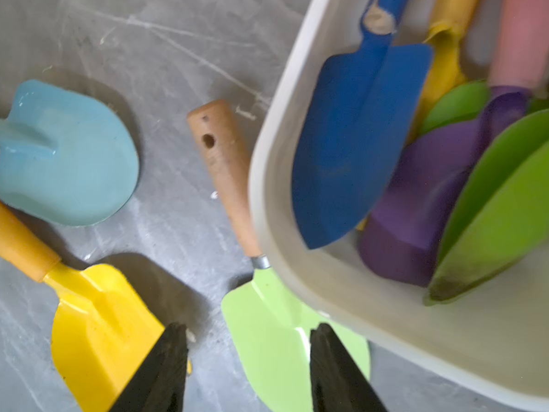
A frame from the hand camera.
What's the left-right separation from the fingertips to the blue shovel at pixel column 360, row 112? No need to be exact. right 0.05 metres
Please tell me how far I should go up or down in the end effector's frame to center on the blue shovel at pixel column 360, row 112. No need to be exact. up 0.04 metres
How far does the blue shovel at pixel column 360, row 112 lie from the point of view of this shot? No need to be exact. 0.14 metres
